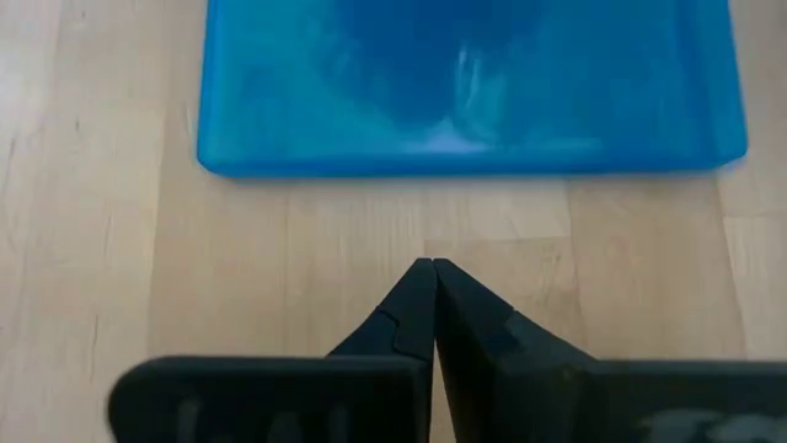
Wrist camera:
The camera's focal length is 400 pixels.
To line up with the blue case at 359,86, the gripper must shift left.
Looking through the camera, the blue case at 359,86 is about one hundred thirty-eight millimetres away.
The gripper, to aim squarely at the blue case at 359,86, must move in the image up.
